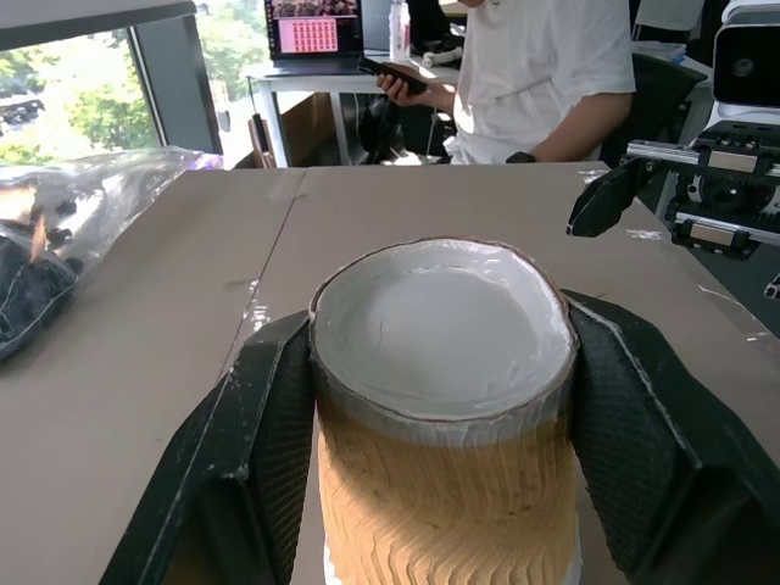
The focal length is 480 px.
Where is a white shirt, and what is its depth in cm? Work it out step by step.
Position in the image: (538, 55)
Endpoints: (460, 81), (633, 81)
Size in the image = 633 - 460 = 173 px
Actual size ≈ 35.3 cm
Depth = focal length × actual size / size in the image = 480 × 35.3 / 173 = 97.9 cm
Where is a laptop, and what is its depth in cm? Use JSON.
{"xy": [315, 35], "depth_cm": 140.8}
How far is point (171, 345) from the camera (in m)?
0.340
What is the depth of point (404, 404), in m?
0.078
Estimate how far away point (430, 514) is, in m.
0.085
